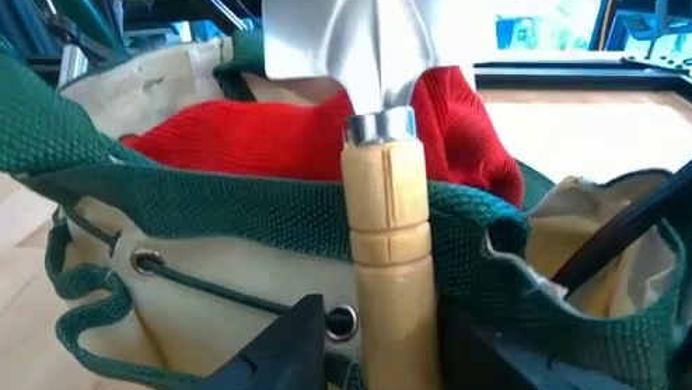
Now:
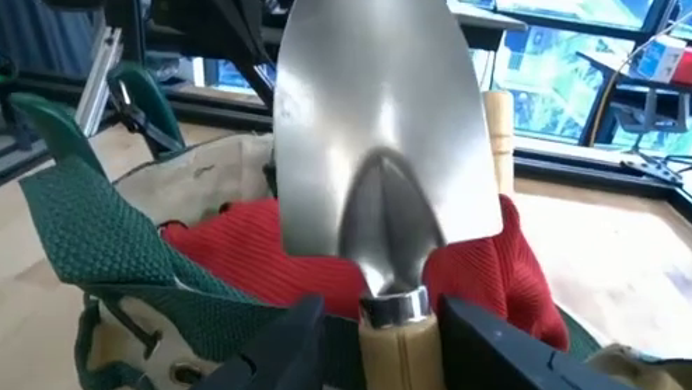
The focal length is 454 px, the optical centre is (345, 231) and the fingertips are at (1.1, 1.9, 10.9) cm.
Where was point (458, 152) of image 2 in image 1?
out of view
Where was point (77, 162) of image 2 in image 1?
[1, 57]
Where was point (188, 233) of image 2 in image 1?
[139, 140]
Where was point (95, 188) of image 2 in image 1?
[21, 78]
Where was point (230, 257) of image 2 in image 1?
[180, 156]
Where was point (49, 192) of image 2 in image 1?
out of view
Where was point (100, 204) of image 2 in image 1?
[26, 91]
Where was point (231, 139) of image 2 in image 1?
[176, 49]
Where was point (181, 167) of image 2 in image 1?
[125, 78]
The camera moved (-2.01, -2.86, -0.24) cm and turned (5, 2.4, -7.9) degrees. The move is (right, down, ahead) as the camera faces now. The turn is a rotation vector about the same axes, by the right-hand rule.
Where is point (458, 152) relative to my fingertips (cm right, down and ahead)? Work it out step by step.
Match in image 1: out of view, so can't triangulate
Estimated depth ≈ 8.9 cm
Right of the camera = (x - centre x) * depth / focal length = (458 - 345) * 8.9 / 454 = 2.2 cm
Down from the camera = (y - centre y) * depth / focal length = (152 - 231) * 8.9 / 454 = -1.5 cm
Offset = (right, down, depth) - fingertips = (2.2, -1.5, 8.9) - (1.1, 1.9, 10.9) = (1.1, -3.4, -2.0) cm
Between the fingers? no
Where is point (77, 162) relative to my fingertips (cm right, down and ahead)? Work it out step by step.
Match in image 1: (1, 57)
Lens distortion: small
With the camera's turn undone = (1, 57) rotated by (-5, -2.4, 7.9) degrees = (7, 50)
Parallax in y = 50 - 162 = -112 px
Pixels from centre = 50 - 231 = -181 px
Depth = (focal length * move down - pixels from centre * move ahead) / parallax = (454 * (-2.86) - (-181) * (-0.24)) / (-112) = (-1298.44 - 43.44) / (-112) = -1341.88 / (-112) = 12.0 cm
Right of the camera = (x - centre x) * depth / focal length = (77 - 345) * 12.0 / 454 = -7.1 cm
Down from the camera = (y - centre y) * depth / focal length = (162 - 231) * 12.0 / 454 = -1.8 cm
Offset = (right, down, depth) - fingertips = (-7.1, -1.8, 12.0) - (1.1, 1.9, 10.9) = (-8.2, -3.7, 1.1) cm
Between the fingers? no
